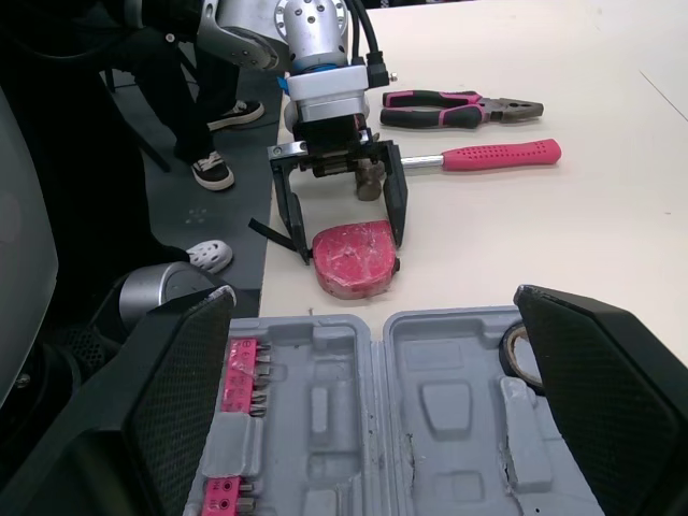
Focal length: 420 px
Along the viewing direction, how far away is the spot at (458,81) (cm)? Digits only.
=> 48.7
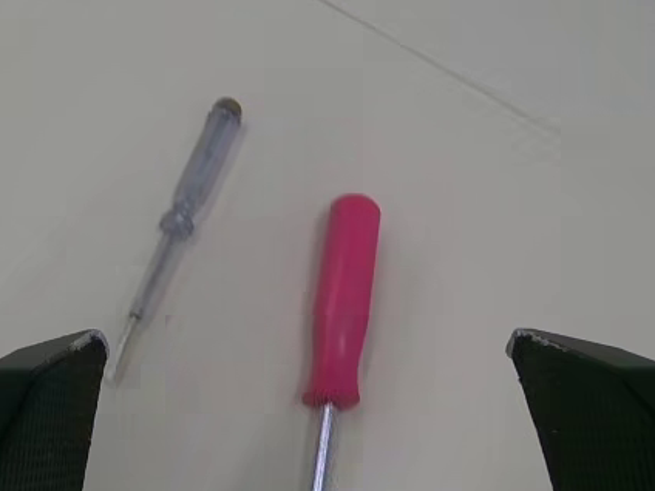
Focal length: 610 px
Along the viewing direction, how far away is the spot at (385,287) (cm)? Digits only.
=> 24.9
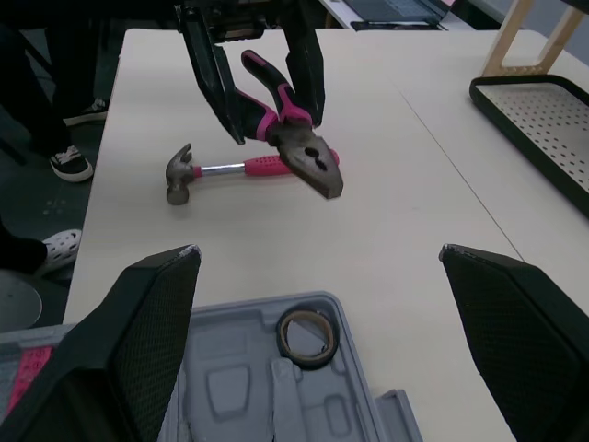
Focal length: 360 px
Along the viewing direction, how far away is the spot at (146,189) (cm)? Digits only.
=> 36.8
